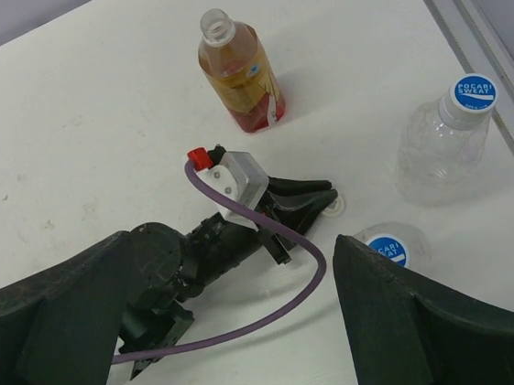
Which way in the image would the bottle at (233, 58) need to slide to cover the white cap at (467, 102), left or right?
right
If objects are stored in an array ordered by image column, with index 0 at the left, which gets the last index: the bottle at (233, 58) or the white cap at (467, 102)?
the white cap
